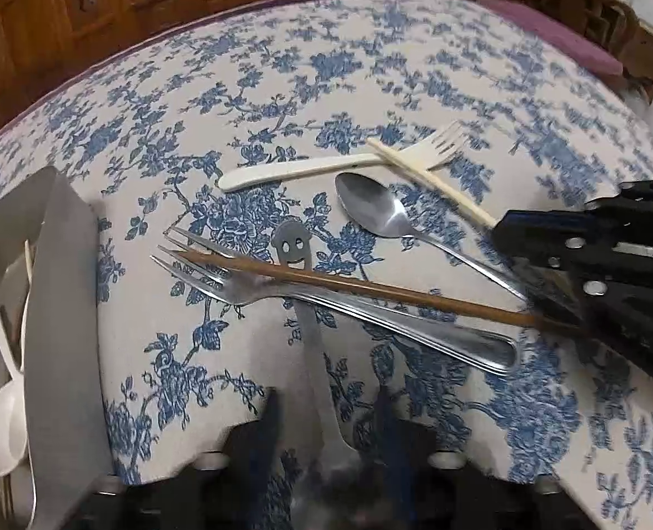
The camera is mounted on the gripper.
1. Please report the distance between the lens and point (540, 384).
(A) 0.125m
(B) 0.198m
A
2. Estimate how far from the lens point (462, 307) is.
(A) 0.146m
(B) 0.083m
A
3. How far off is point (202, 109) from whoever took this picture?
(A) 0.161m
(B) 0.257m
B
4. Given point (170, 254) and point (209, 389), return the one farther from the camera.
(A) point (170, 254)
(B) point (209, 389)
A
